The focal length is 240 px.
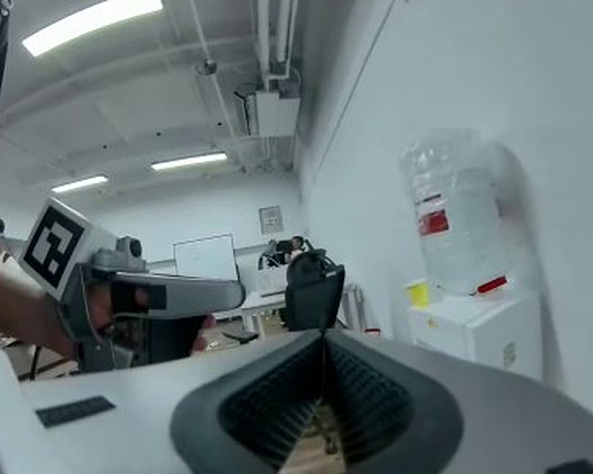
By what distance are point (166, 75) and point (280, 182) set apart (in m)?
2.987

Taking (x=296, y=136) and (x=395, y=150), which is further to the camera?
(x=296, y=136)

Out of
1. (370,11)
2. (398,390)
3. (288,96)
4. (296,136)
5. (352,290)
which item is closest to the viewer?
(398,390)

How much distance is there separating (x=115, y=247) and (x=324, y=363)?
0.705ft

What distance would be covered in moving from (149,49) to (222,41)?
0.811 metres

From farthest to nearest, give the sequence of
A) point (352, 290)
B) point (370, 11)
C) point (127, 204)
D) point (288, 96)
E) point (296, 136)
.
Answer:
point (127, 204), point (296, 136), point (288, 96), point (352, 290), point (370, 11)

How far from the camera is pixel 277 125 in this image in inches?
117.56

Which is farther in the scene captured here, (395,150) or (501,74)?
(395,150)

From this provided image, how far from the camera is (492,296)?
1.606ft

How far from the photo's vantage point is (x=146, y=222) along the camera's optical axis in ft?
14.822

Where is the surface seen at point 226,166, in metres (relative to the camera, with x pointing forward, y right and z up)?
(4.583, -1.436, 1.388)

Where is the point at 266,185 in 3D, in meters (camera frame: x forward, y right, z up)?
(4.876, -0.634, 1.069)

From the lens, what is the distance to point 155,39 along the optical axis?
189.8cm

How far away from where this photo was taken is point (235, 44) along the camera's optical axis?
6.936 ft

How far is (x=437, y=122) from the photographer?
75.6 centimetres

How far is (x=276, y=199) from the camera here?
4.874 metres

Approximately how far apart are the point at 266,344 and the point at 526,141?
754mm

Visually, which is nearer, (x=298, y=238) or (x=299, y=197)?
(x=298, y=238)

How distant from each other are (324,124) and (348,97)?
0.758 metres

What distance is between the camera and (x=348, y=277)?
239.7cm

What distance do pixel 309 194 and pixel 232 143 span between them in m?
1.653

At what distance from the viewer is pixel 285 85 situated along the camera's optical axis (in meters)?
2.399

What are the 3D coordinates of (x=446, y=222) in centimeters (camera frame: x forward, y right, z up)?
(53.8, 38.7, 3.1)
